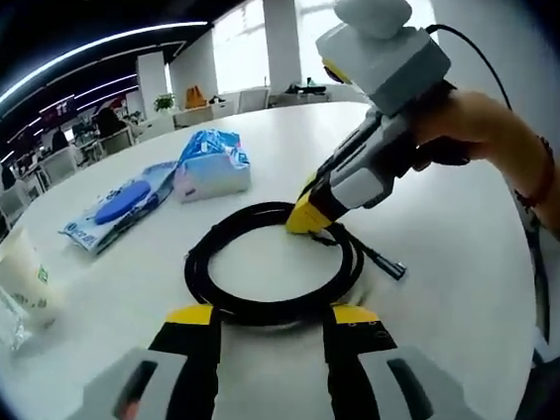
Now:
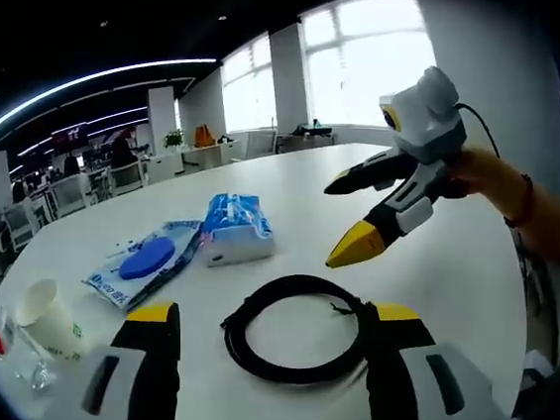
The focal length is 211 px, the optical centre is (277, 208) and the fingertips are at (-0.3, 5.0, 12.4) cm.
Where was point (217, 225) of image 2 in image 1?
[190, 156]
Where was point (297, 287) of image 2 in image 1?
[272, 217]
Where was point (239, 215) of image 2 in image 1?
[212, 146]
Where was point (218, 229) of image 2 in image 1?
[190, 159]
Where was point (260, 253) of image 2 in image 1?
[235, 185]
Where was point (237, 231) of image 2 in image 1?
[210, 160]
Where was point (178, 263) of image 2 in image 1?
[151, 202]
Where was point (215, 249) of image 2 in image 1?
[187, 181]
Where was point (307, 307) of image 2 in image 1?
[283, 237]
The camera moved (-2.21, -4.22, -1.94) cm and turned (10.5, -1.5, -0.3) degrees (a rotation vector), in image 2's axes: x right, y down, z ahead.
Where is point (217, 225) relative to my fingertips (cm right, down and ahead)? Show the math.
Match in image 1: (190, 156)
Lens distortion: too large to triangulate
Depth ≈ 27.2 cm
Right of the camera ≈ -8.0 cm
Down from the camera ≈ 2.2 cm
From the fingertips = (right, down, depth) − fingertips = (-8.0, 2.2, 27.2) − (-0.3, 5.0, 12.4) = (-7.7, -2.8, 14.8) cm
Between the fingers? no
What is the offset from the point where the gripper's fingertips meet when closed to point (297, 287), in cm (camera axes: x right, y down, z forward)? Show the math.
Match in image 1: (272, 217)
Lens distortion: too large to triangulate
Depth ≈ 22.0 cm
Right of the camera ≈ 2.2 cm
Down from the camera ≈ 8.7 cm
From the fingertips = (right, down, depth) − fingertips = (2.2, 8.7, 22.0) − (-0.3, 5.0, 12.4) = (2.5, 3.7, 9.6) cm
Between the fingers? no
